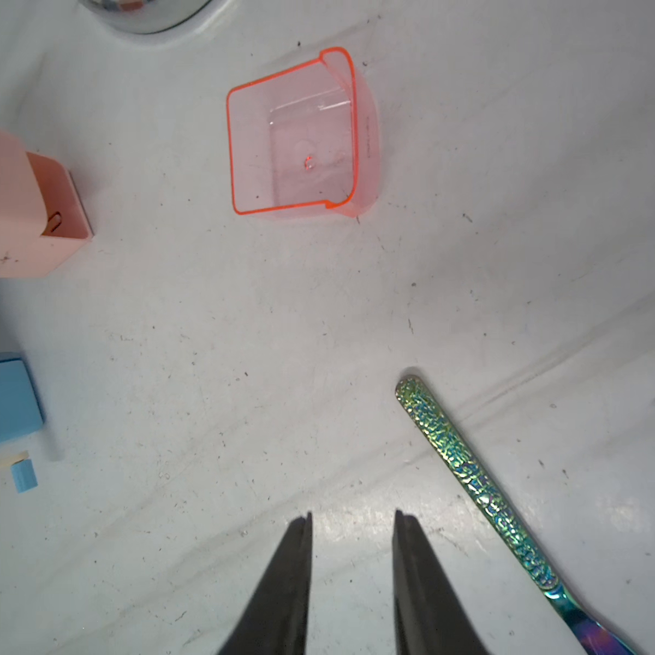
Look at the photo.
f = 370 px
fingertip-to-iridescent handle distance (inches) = 3.2
